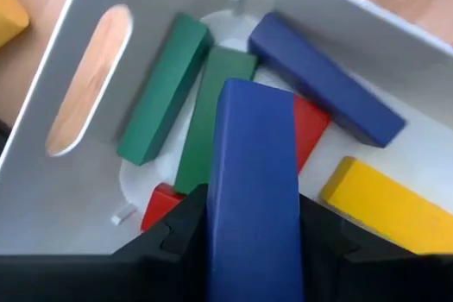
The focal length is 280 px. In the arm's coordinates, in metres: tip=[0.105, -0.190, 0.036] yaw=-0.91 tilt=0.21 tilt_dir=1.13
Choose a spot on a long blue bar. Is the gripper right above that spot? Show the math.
Long blue bar: at (253, 173)
Spot straight below the gripper: (238, 198)
Gap right in the picture: about 0.004 m
Gap up in the picture: about 0.017 m
Picture right, in the arm's axes = (cos(yaw), sin(yaw)) = (cos(-0.91), sin(-0.91)) = (0.614, -0.790)
Picture up, in the arm's axes = (-sin(yaw), cos(yaw)) = (0.790, 0.614)
Move = gap right * picture right + gap up * picture up = 0.004 * (0.614, -0.790) + 0.017 * (0.790, 0.614) = (0.016, 0.007) m
New position = tip + move = (0.105, -0.190) + (0.016, 0.007) = (0.121, -0.183) m
Distance to move = sqrt(0.016^2 + 0.007^2) = 0.017 m
Lined up (within 0.02 m)? 0.017 < 0.02, so yes
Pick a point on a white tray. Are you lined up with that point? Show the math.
White tray: at (39, 190)
Spot straight below the gripper: (238, 198)
Gap right in the picture: about -0.073 m
Gap up in the picture: about 0.006 m
Picture right, in the arm's axes = (cos(yaw), sin(yaw)) = (cos(-0.91), sin(-0.91)) = (0.614, -0.790)
Picture up, in the arm's axes = (-sin(yaw), cos(yaw)) = (0.790, 0.614)
Move = gap right * picture right + gap up * picture up = -0.073 * (0.614, -0.790) + 0.006 * (0.790, 0.614) = (-0.040, 0.061) m
New position = tip + move = (0.105, -0.190) + (-0.040, 0.061) = (0.065, -0.129) m
Distance to move = sqrt((-0.040)^2 + 0.061^2) = 0.073 m
Lined up (within 0.02 m)? 0.073 >= 0.02, so no
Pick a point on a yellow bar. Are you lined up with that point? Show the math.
Yellow bar: at (396, 208)
Spot straight below the gripper: (238, 198)
Gap right in the picture: about 0.070 m
Gap up in the picture: about -0.009 m
Picture right, in the arm's axes = (cos(yaw), sin(yaw)) = (cos(-0.91), sin(-0.91)) = (0.614, -0.790)
Picture up, in the arm's axes = (-sin(yaw), cos(yaw)) = (0.790, 0.614)
Move = gap right * picture right + gap up * picture up = 0.070 * (0.614, -0.790) + (-0.009) * (0.790, 0.614) = (0.036, -0.061) m
New position = tip + move = (0.105, -0.190) + (0.036, -0.061) = (0.141, -0.251) m
Distance to move = sqrt(0.036^2 + (-0.061)^2) = 0.071 m
Lined up (within 0.02 m)? 0.071 >= 0.02, so no
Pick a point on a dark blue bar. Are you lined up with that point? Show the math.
Dark blue bar: at (327, 78)
Spot straight below the gripper: (238, 198)
Gap right in the picture: about 0.037 m
Gap up in the picture: about 0.047 m
Picture right, in the arm's axes = (cos(yaw), sin(yaw)) = (cos(-0.91), sin(-0.91)) = (0.614, -0.790)
Picture up, in the arm's axes = (-sin(yaw), cos(yaw)) = (0.790, 0.614)
Move = gap right * picture right + gap up * picture up = 0.037 * (0.614, -0.790) + 0.047 * (0.790, 0.614) = (0.060, 0.000) m
New position = tip + move = (0.105, -0.190) + (0.060, 0.000) = (0.165, -0.190) m
Distance to move = sqrt(0.060^2 + 0.000^2) = 0.060 m
Lined up (within 0.02 m)? 0.060 >= 0.02, so no
